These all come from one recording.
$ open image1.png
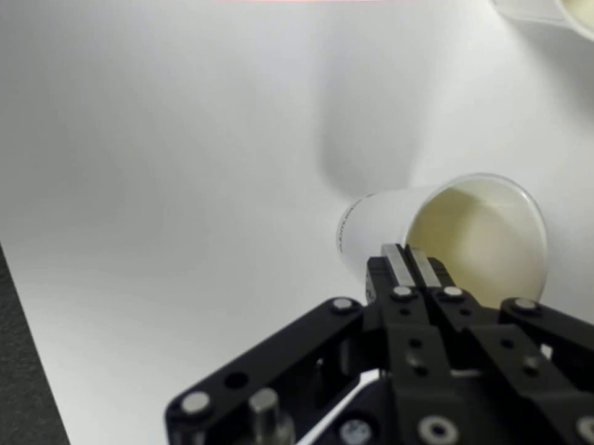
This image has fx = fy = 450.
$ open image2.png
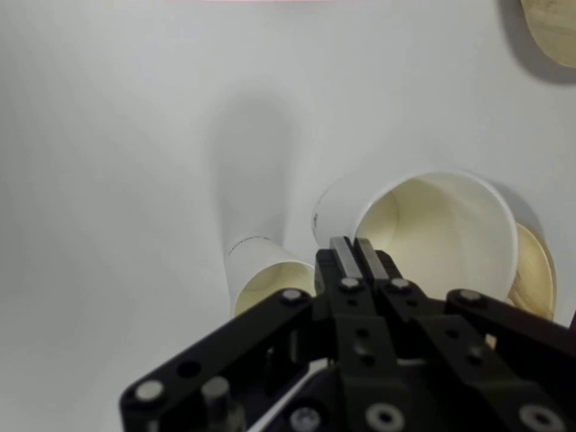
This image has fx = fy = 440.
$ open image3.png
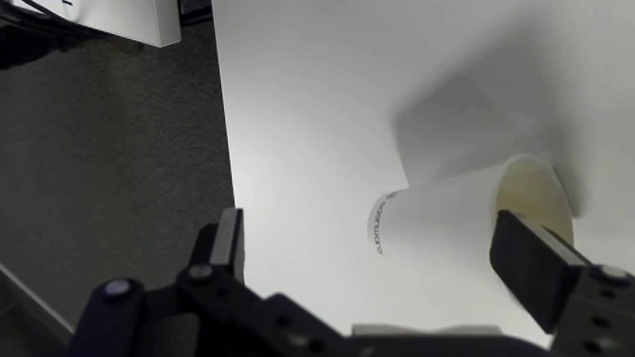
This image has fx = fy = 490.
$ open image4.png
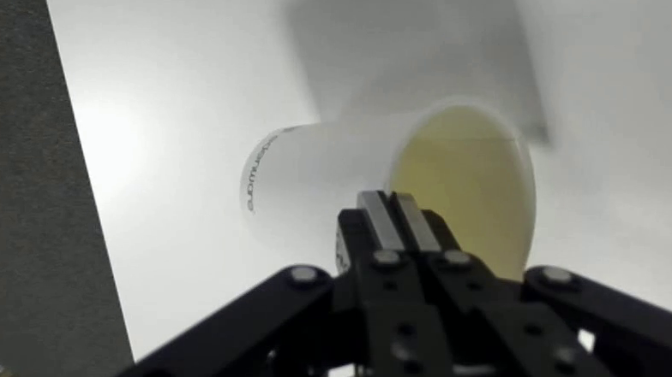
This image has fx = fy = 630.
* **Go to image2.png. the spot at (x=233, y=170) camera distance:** 14 inches.
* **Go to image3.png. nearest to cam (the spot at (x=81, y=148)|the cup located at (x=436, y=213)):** The cup located at (x=436, y=213).
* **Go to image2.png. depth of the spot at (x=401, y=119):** 16 inches.
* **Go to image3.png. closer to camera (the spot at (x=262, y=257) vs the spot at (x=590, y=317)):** The spot at (x=590, y=317).
